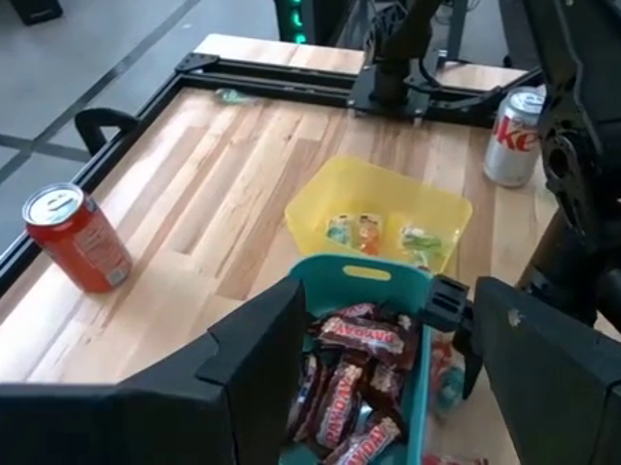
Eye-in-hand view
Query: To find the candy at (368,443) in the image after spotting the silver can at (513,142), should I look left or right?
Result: left
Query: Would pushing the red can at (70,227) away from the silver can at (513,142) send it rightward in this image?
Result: no
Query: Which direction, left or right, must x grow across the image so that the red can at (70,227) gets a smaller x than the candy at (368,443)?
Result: right
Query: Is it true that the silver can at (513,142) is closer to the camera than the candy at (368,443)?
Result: no
